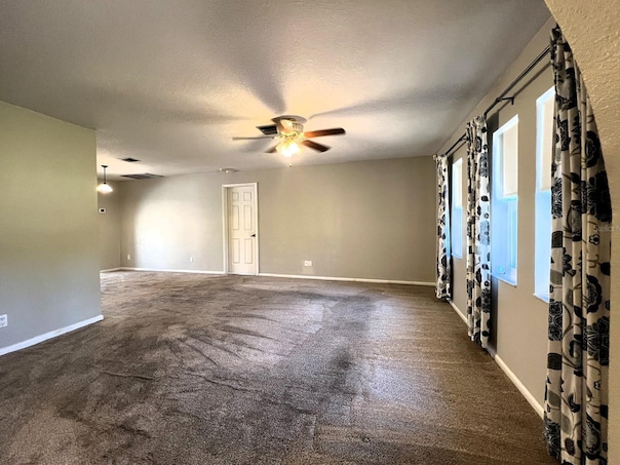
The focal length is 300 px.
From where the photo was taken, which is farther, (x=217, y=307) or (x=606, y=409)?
(x=217, y=307)

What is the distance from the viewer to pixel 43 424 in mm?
1849

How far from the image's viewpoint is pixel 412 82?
257 centimetres

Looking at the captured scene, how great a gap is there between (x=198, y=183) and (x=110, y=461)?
253 inches

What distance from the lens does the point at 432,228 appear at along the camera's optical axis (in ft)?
19.0

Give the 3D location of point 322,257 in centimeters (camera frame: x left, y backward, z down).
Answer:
(-27, -649, 52)

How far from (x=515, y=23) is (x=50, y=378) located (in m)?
4.13

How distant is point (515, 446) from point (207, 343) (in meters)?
2.56

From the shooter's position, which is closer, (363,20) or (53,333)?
(363,20)

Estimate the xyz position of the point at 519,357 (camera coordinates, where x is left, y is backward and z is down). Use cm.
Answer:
(-151, -222, 90)

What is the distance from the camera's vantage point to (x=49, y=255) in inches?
129

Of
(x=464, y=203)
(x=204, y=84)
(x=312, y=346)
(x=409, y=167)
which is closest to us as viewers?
(x=204, y=84)

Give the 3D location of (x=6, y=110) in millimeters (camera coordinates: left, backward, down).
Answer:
(2945, -2852, -1187)

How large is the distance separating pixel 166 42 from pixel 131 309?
3.72 metres

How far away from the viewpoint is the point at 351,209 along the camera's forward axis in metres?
6.24

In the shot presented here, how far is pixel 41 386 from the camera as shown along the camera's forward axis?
7.48ft

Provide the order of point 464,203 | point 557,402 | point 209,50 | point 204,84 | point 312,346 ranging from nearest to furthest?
1. point 557,402
2. point 209,50
3. point 204,84
4. point 312,346
5. point 464,203

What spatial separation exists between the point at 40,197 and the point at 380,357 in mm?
3854

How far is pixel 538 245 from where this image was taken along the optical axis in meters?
2.00

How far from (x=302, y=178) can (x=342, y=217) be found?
4.00 feet

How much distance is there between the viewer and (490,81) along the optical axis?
8.48ft

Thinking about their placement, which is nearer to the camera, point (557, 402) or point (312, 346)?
point (557, 402)

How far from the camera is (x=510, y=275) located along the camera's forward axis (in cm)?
254
